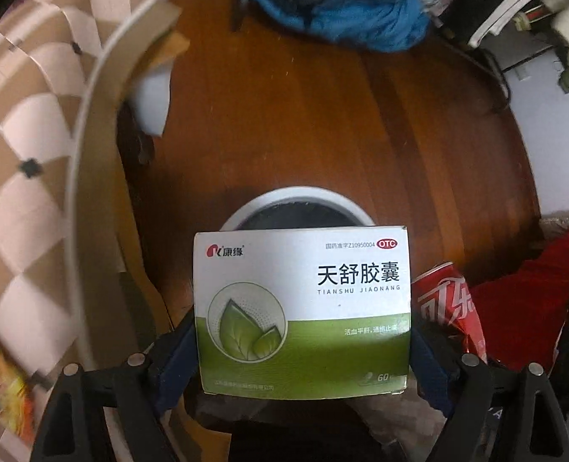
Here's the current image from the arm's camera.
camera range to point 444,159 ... 29.7 in
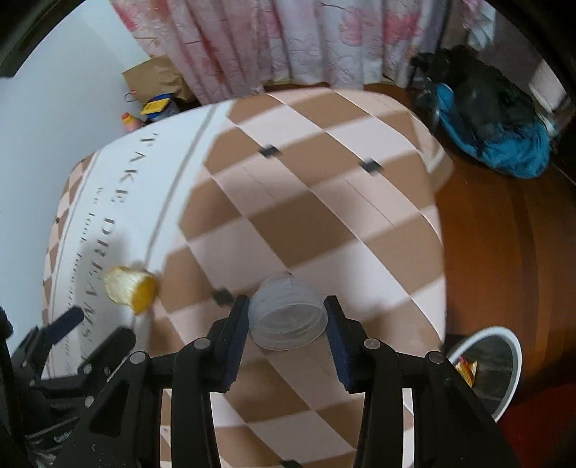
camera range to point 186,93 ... 27.5 in
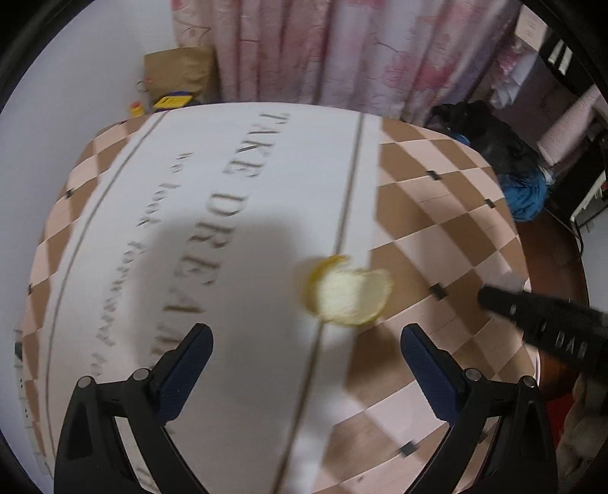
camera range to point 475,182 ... 8.2 in
